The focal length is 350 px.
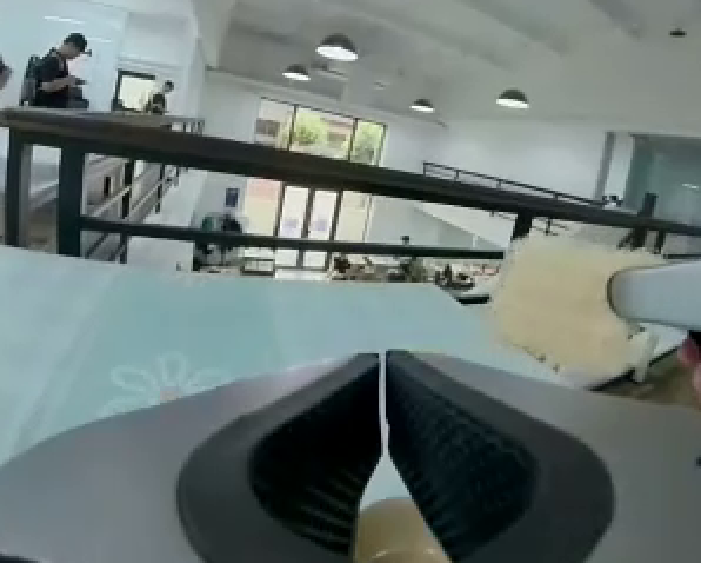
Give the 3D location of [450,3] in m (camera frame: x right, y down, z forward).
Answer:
(1.306, -3.622, 3.584)

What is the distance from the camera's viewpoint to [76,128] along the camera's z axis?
575 millimetres

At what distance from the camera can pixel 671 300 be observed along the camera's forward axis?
0.409 feet

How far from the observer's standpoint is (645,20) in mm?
2778

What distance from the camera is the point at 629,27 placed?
118.55 inches

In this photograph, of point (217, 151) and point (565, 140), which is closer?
point (217, 151)

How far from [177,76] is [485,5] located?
4285mm

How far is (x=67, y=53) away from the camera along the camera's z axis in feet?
6.706

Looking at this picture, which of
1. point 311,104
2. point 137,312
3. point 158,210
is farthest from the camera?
point 311,104

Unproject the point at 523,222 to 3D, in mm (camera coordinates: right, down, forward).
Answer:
(592, -182, 1114)

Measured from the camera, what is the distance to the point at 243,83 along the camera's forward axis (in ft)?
17.544

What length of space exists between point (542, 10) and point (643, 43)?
1.623 meters

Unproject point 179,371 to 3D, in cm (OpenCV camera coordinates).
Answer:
(-19.9, 11.1, 41.1)

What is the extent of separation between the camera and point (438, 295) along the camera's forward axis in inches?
29.84

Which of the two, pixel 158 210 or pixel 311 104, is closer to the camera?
pixel 158 210

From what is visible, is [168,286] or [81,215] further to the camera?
[81,215]

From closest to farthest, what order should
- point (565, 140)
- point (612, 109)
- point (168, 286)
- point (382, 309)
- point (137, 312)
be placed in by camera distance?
point (137, 312), point (168, 286), point (382, 309), point (612, 109), point (565, 140)

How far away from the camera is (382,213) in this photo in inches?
257.56

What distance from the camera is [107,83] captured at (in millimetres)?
3497

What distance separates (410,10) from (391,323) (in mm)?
5200

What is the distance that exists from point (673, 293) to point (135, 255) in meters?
2.422

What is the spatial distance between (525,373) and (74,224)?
95.4 cm

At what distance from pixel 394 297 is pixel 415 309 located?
5.6 centimetres
